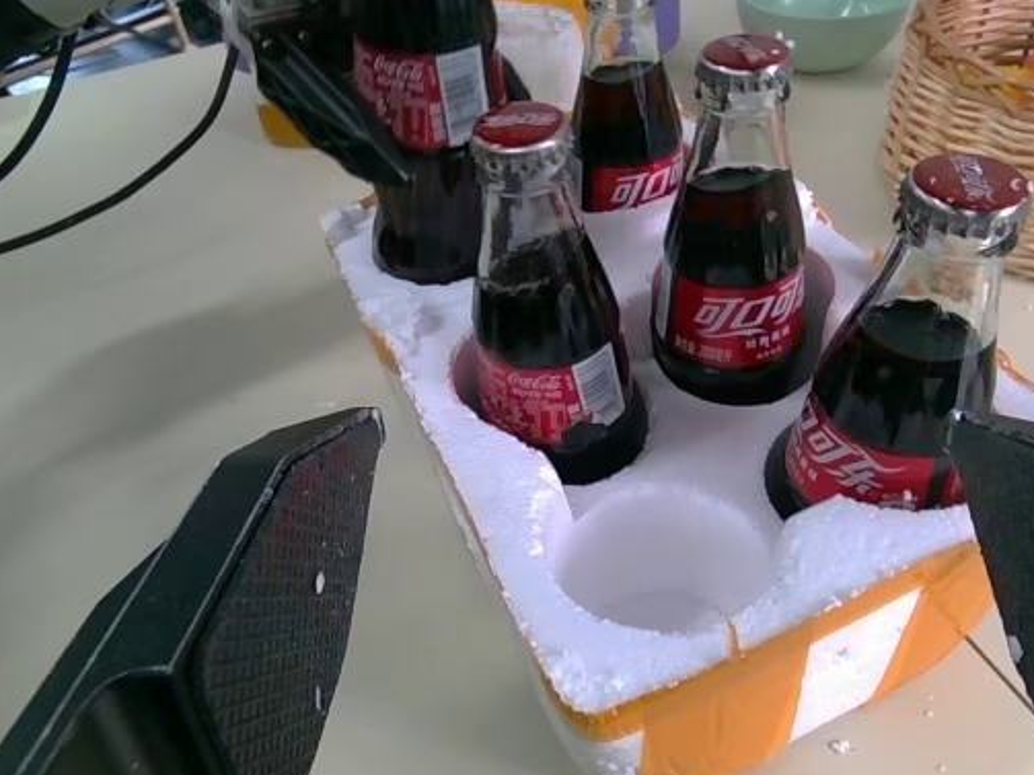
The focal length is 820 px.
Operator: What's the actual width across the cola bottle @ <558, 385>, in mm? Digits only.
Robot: 43
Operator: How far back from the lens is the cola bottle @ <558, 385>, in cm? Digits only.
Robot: 25.7
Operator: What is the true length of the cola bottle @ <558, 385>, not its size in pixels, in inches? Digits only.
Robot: 4.8
